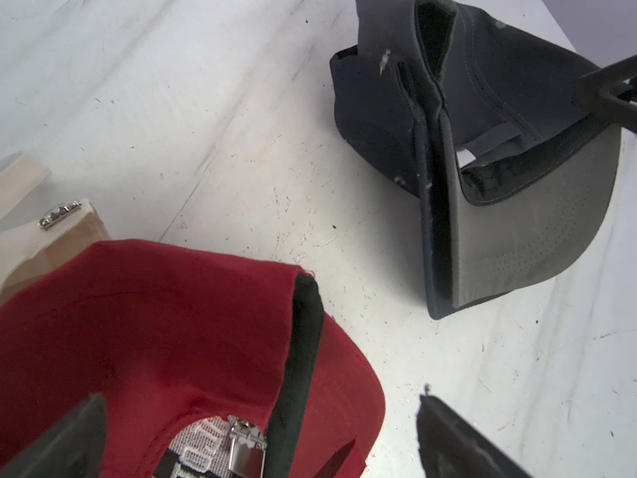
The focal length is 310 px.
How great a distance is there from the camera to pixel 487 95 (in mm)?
279

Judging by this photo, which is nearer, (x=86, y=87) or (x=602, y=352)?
(x=86, y=87)

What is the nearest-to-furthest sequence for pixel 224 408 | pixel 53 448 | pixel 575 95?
pixel 53 448
pixel 224 408
pixel 575 95

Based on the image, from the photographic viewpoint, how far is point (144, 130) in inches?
8.25

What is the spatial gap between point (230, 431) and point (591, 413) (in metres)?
0.31

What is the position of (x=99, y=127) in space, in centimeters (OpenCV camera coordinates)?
(-15.5, -7.4, 19.7)

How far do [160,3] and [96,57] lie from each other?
7.2 cm

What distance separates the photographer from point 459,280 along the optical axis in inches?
8.64

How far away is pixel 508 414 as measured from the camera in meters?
0.28

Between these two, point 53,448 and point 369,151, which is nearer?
point 53,448

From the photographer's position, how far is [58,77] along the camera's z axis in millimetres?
194

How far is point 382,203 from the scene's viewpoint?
0.902 feet

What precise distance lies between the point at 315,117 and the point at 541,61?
168 mm

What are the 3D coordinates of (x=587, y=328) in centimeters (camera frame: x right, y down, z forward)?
(23.8, 7.6, 33.1)

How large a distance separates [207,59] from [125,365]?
223 millimetres

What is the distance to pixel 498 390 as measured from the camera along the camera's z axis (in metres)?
0.28

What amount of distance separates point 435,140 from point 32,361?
0.23 m

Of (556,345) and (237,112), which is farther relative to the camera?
(556,345)

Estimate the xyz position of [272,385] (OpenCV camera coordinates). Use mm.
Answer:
(-20, 56, 127)

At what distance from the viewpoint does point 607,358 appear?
0.33m

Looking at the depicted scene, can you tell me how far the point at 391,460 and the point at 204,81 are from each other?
0.972 ft

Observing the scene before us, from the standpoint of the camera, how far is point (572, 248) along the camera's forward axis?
0.25 meters

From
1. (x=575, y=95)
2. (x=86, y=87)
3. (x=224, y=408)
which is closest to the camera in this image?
(x=224, y=408)
